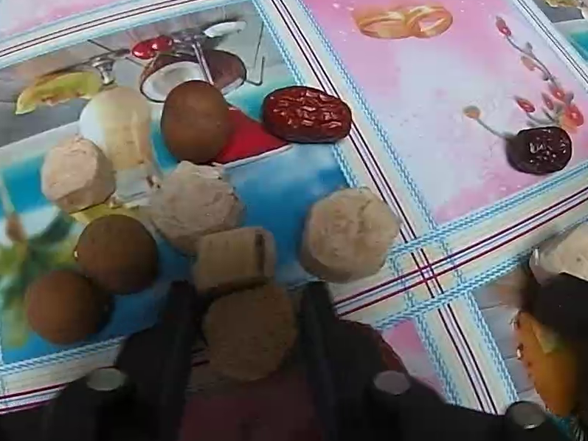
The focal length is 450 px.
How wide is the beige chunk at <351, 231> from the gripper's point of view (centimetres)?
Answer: About 2.5 cm.
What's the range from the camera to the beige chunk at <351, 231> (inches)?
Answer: About 4.8 in.
